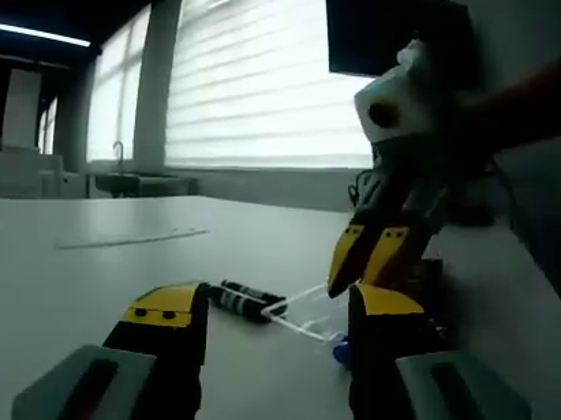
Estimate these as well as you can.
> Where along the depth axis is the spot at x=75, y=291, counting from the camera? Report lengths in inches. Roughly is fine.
Roughly 10 inches.
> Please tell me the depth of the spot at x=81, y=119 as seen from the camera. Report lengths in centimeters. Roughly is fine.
Roughly 352 centimeters.
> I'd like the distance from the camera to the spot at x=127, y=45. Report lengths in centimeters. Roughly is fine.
Roughly 270 centimeters.
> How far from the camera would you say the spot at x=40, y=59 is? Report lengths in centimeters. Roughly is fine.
Roughly 307 centimeters.
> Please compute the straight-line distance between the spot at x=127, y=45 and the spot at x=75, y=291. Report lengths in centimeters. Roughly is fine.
Roughly 356 centimeters.
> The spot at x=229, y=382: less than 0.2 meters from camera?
Yes.
